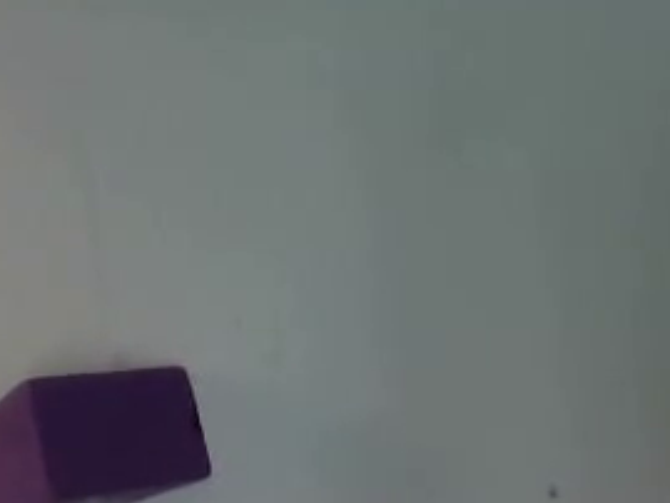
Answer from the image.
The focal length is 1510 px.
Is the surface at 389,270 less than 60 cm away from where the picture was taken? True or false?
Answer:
true
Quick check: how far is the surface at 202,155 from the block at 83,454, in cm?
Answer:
8.9 cm
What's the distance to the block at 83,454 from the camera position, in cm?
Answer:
35.7 cm
